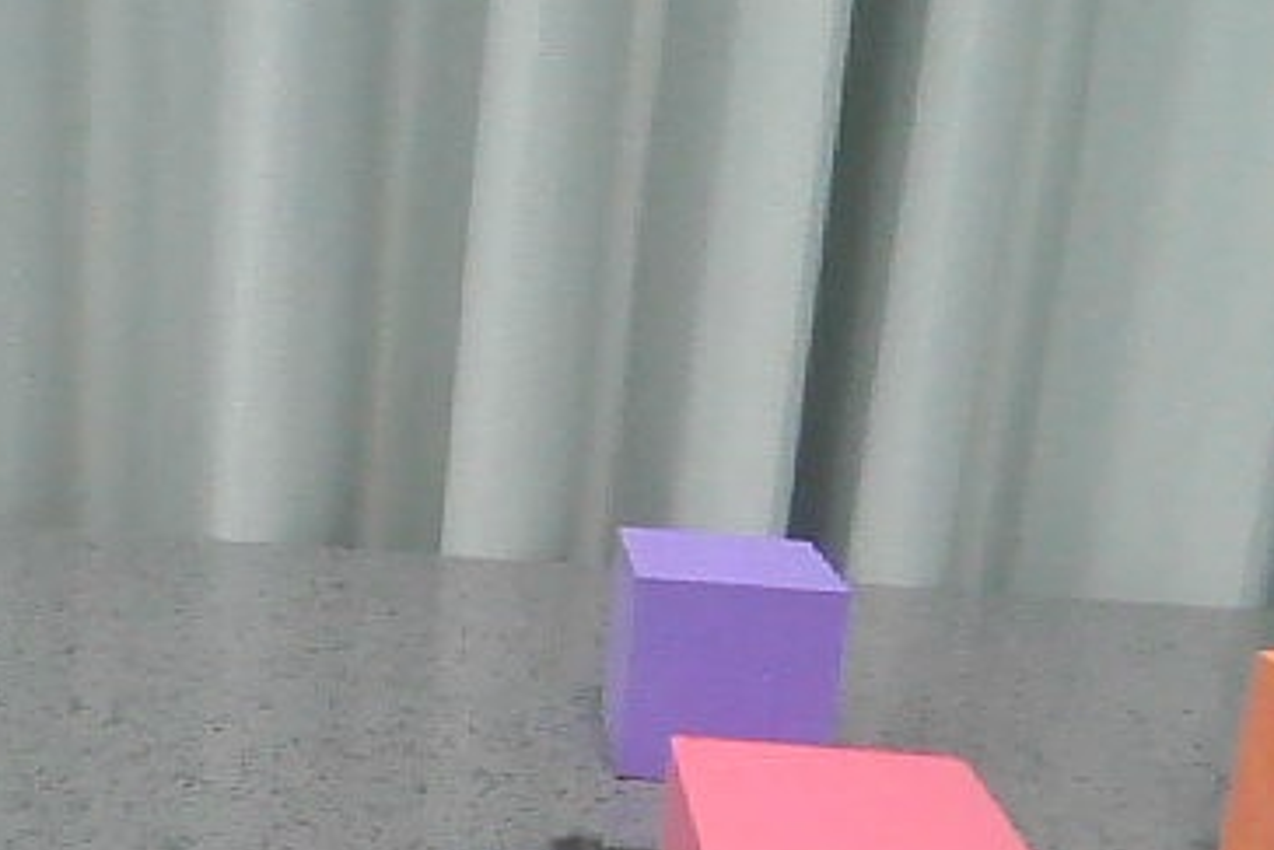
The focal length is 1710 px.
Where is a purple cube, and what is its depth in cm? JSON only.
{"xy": [729, 627], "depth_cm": 47.7}
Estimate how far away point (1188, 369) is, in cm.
73.7
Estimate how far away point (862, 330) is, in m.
0.732
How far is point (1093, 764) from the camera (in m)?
0.534
